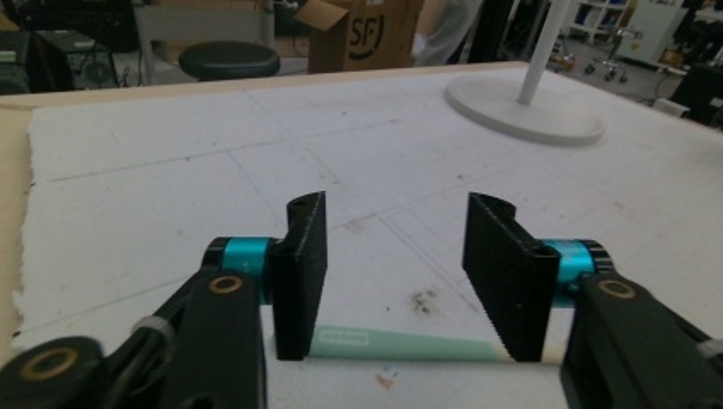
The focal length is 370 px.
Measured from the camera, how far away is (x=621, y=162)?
1.351ft

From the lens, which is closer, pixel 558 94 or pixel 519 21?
pixel 558 94

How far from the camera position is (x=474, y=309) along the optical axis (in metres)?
0.213

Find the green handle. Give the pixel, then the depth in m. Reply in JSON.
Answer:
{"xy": [401, 346], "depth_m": 0.185}

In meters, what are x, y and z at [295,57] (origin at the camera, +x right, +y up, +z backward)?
(-0.491, 1.101, -2.752)

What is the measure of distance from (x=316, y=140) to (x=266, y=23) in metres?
1.801

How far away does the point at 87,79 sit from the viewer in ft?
4.535

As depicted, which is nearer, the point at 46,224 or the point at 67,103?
the point at 46,224

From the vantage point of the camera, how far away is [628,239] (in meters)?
0.291

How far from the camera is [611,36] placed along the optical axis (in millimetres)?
4731

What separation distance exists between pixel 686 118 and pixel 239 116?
130.20 inches

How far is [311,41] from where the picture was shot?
1914mm

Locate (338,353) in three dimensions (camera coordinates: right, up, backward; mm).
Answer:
(-11, -72, -178)

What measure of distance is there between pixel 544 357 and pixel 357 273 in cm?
10.9

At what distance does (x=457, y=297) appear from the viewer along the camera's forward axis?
21.8 centimetres

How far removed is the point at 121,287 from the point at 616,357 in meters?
0.213

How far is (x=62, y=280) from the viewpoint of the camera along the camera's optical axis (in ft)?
0.620

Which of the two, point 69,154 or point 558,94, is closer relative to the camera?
point 69,154
